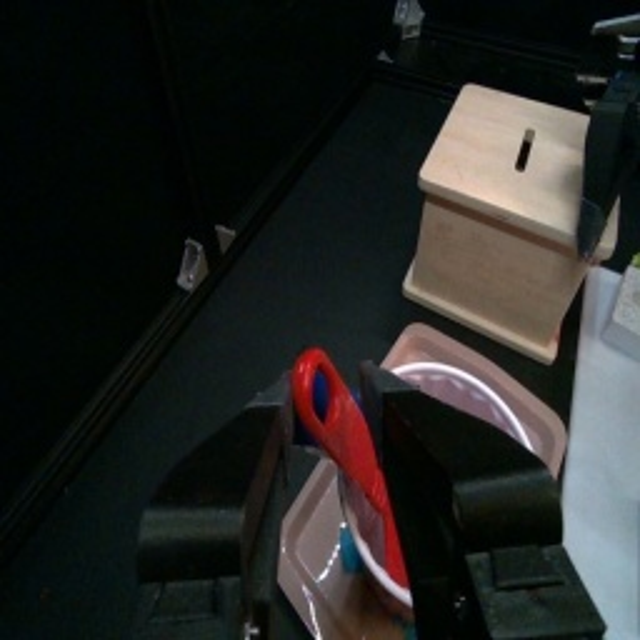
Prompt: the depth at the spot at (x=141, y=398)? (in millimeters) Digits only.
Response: 350

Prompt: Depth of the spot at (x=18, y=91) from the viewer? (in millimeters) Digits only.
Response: 230

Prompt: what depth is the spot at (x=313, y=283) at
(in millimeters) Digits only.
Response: 415

